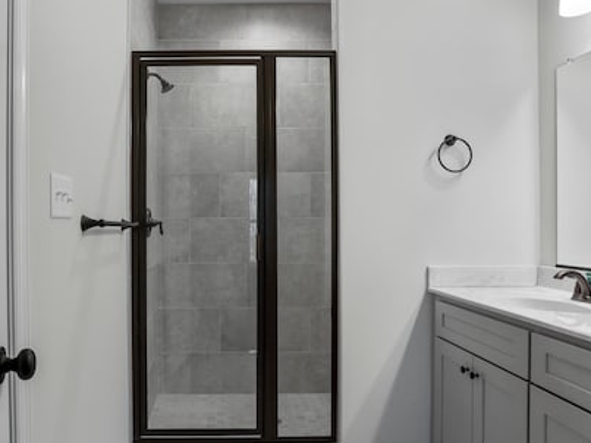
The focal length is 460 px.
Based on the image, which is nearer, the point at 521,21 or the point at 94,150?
the point at 94,150

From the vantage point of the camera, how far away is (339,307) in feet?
7.63

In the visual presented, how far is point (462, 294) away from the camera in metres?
2.18

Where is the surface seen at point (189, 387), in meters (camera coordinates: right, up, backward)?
(-0.56, -0.88, -2.35)

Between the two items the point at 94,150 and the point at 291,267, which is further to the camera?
the point at 291,267

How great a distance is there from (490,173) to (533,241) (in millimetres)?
398

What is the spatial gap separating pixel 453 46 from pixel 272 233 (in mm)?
1293

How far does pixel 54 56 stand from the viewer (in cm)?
116

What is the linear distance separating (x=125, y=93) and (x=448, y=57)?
1588 mm

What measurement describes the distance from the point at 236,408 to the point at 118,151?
140 centimetres

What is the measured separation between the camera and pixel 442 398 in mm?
2257

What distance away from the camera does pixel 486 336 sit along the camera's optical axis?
75.1 inches

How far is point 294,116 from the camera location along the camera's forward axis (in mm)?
2376

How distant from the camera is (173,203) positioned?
7.67 feet

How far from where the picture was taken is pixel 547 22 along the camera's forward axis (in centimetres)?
247

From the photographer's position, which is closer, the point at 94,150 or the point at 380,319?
the point at 94,150

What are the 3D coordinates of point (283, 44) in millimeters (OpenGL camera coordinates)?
(-102, 1263, -3375)

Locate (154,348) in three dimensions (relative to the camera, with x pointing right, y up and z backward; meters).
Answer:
(-0.74, -0.66, -2.30)

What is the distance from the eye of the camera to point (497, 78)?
2.49 metres

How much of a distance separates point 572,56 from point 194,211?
190 centimetres

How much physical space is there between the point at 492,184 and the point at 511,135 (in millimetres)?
259
